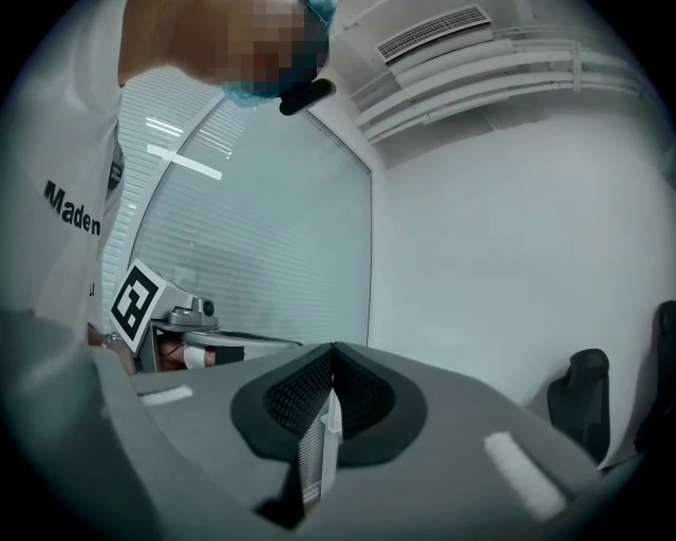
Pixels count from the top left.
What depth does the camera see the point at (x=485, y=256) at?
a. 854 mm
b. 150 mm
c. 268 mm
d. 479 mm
a. 854 mm
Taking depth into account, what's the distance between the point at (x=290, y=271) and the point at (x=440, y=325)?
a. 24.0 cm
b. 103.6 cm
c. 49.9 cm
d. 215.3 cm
b. 103.6 cm
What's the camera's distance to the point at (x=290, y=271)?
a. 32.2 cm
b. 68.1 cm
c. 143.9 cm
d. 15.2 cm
b. 68.1 cm
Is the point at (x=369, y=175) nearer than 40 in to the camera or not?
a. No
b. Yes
a. No
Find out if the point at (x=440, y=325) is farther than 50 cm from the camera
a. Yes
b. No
a. Yes
